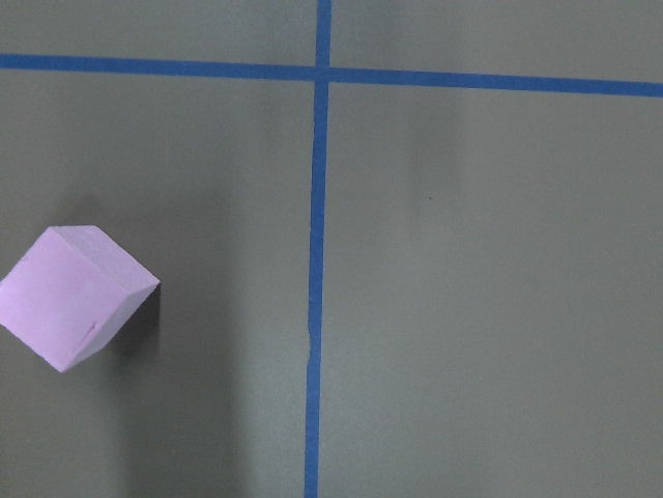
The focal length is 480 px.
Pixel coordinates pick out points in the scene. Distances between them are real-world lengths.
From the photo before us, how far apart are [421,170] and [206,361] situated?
0.206 metres

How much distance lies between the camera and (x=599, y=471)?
0.363m

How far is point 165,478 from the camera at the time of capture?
0.348m

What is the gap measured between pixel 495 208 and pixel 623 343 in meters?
0.142

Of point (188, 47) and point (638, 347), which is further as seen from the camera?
point (638, 347)

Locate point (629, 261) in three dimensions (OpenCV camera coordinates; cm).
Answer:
(22.0, 1.1, 35.3)

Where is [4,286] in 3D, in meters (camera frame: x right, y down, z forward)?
(-0.188, 0.023, 0.274)

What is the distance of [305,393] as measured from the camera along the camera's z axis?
1.144 feet

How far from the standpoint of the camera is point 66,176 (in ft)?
1.089

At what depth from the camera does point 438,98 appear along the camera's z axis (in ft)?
1.113

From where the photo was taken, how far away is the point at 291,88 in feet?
1.098

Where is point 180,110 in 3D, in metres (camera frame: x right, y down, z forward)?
(-0.105, -0.095, 0.332)

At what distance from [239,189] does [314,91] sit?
0.086 meters

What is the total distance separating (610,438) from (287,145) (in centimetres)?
32.7

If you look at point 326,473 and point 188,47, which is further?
point 326,473

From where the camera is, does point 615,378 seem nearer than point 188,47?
No

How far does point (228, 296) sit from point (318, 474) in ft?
0.486

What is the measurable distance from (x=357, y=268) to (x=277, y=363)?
9.1cm

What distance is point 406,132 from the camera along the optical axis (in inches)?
13.38

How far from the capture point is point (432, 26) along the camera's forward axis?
0.336 meters

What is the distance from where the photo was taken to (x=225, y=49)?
331 mm
